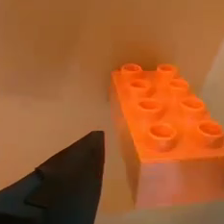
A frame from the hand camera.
the spot at pixel (94,39) compared to the red block located at (169,134), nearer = The red block located at (169,134).
which farther the spot at pixel (127,140) or the spot at pixel (0,91) = The spot at pixel (0,91).
the red block located at (169,134) ↔ the spot at pixel (127,140) distance = 1.6 centimeters.
the spot at pixel (24,32) depth from viewpoint = 12.5 centimeters.
the spot at pixel (73,153) depth estimate = 8.8 centimeters.
the spot at pixel (94,39)–the spot at pixel (186,99) distance = 5.0 centimeters.
Euclidean distance the spot at pixel (0,91) to the spot at pixel (163,149) = 8.0 centimeters.
foreground pick, the spot at pixel (186,99) vs the spot at pixel (163,149) = The spot at pixel (163,149).
